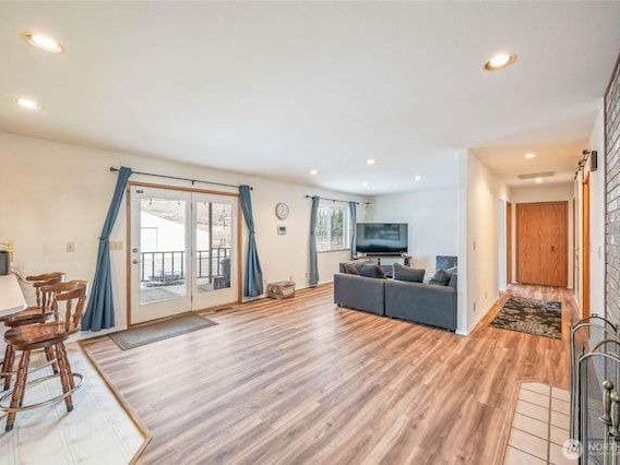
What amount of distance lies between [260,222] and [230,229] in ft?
2.22

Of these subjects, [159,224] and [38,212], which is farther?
[159,224]

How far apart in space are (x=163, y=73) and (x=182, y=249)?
10.5 feet

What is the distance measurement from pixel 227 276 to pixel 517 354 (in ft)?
14.2

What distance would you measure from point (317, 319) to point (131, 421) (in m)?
2.77

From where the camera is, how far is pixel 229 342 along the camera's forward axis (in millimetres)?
3701

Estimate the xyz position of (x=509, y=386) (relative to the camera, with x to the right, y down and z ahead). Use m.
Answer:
(1.71, 1.32, 2.63)

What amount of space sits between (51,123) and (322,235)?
5612mm

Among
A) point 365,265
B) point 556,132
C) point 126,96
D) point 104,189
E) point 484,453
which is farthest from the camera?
point 365,265

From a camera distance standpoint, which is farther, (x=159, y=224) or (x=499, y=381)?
(x=159, y=224)

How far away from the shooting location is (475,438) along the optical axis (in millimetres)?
2016

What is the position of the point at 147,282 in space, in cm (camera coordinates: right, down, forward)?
(-234, 72, 449)

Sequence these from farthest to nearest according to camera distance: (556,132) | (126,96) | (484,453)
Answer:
(556,132) > (126,96) > (484,453)

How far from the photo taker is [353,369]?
2972mm

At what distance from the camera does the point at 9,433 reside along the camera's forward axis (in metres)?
2.10

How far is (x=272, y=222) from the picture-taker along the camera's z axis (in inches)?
246

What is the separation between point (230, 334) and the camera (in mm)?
3966

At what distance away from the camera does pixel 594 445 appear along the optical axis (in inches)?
57.5

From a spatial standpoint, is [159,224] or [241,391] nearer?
[241,391]

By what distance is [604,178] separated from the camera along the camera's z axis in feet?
7.90

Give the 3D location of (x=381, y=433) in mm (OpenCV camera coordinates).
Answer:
(478, 1345, 2063)

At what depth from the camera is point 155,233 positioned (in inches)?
179

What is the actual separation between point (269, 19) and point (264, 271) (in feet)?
16.2
